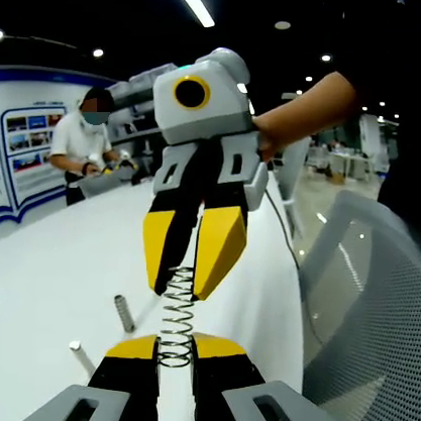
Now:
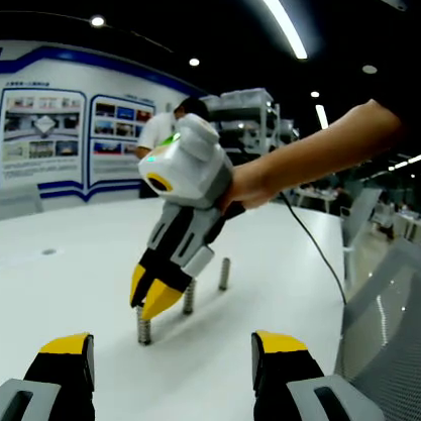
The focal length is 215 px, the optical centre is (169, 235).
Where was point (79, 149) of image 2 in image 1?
out of view
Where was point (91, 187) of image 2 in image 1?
[20, 207]
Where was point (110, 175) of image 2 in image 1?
[35, 189]
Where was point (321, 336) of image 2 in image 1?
[282, 313]
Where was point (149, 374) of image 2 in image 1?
hidden
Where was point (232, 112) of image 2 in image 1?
[143, 94]
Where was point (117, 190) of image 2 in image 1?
[45, 202]
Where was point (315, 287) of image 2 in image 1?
[262, 256]
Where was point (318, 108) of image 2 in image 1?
hidden
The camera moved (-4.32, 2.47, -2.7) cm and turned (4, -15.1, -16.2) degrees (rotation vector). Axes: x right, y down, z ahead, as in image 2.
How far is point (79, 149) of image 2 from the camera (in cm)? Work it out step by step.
In image 1: out of view, so can't triangulate
Depth: about 204.1 cm
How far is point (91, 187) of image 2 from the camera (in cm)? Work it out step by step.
In image 1: (20, 207)
Lens distortion: too large to triangulate
Depth: about 227.8 cm
